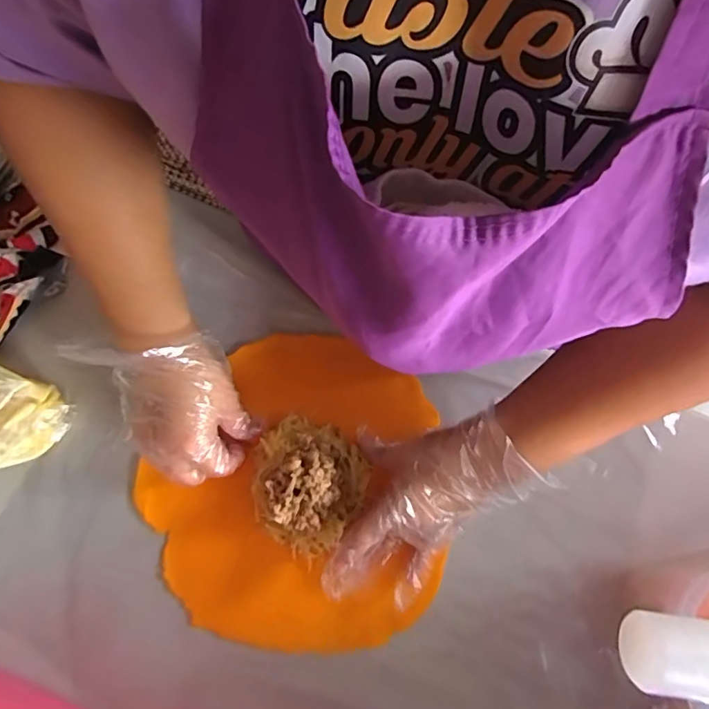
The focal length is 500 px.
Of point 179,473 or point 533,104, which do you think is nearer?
point 533,104

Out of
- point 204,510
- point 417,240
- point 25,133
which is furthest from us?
point 204,510

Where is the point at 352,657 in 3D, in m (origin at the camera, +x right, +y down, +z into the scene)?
(0.000, 0.246, 0.420)

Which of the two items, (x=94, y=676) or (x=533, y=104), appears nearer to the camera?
(x=533, y=104)

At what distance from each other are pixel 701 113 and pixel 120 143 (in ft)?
1.093

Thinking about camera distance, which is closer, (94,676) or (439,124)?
(439,124)

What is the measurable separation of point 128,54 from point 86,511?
14.84 inches

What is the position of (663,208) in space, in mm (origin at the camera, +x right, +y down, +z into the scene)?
(107, -51, 163)

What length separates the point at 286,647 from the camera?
0.404 m

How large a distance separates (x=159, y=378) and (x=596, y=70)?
0.326m

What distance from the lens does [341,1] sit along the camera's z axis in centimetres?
15.1

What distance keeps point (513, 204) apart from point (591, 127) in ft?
0.144

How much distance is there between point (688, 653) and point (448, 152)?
0.281m

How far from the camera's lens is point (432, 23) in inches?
5.94

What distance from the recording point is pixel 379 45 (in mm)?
159

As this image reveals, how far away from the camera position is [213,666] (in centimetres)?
40.9

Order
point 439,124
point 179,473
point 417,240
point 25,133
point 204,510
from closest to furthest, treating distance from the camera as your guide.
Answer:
point 417,240, point 439,124, point 25,133, point 179,473, point 204,510

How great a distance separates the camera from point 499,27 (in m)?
0.143

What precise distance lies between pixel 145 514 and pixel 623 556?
1.333 feet

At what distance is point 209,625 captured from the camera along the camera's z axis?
1.352 feet

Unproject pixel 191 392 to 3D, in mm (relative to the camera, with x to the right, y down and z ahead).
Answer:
(-118, 27, 375)

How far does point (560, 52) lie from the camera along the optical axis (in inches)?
5.31

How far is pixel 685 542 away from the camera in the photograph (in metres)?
0.430
